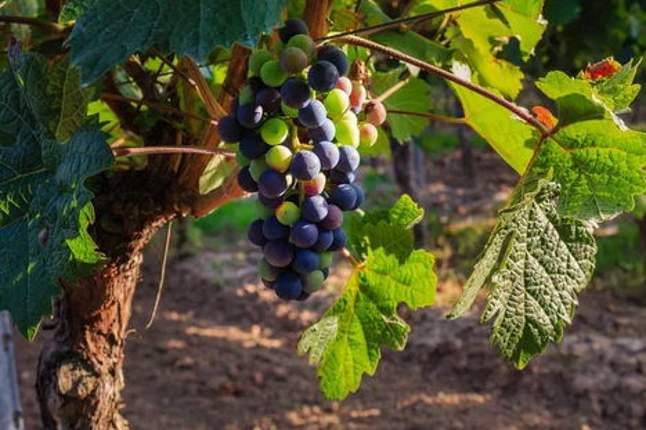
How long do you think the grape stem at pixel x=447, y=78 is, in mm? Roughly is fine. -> 137 mm
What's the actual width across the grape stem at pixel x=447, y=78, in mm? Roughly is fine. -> 5 mm
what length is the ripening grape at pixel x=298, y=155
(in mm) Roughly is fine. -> 162 mm
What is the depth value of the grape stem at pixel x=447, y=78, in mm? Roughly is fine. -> 714 mm
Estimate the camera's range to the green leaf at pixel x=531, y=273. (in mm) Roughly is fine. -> 692 mm
